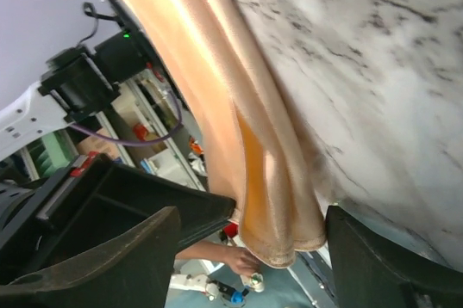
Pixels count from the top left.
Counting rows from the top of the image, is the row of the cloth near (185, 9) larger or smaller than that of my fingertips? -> smaller
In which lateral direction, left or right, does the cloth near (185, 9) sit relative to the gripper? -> left
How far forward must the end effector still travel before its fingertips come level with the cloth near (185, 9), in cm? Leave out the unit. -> 3.1
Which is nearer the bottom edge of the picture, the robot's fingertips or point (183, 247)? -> point (183, 247)
